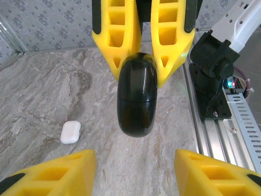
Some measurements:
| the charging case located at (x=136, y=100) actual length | 1.9 inches. |
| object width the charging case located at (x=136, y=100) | 0.9 inches. |
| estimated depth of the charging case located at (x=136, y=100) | 3.3 inches. |
